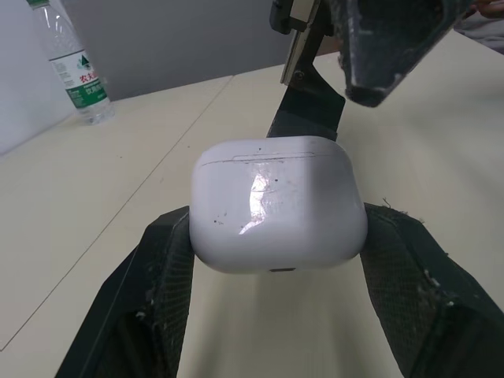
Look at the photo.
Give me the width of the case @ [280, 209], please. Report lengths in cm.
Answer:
4.9 cm
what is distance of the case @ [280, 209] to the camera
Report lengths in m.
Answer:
0.081 m
